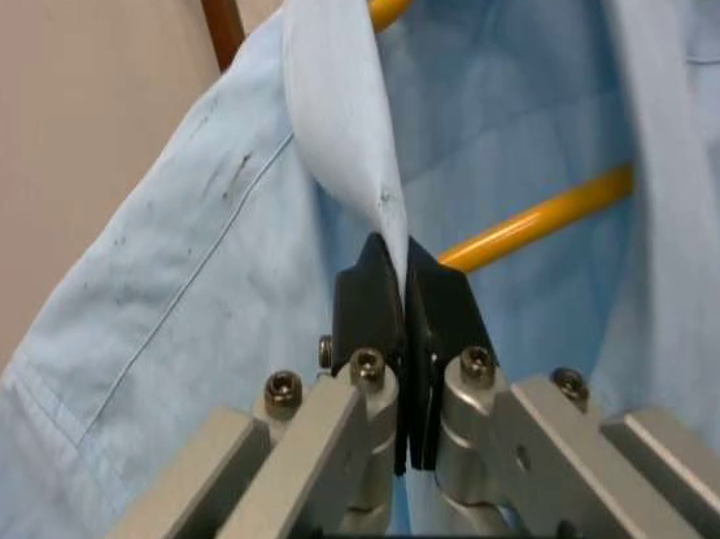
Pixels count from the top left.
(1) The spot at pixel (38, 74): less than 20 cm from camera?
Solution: no
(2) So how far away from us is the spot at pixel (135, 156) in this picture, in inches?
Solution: 22.8 in
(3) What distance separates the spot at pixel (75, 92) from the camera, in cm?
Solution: 52.6 cm
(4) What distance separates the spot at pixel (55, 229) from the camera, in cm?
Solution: 48.3 cm
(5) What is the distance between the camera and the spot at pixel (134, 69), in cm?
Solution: 60.0 cm
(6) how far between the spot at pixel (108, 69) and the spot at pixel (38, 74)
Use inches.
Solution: 3.5 in
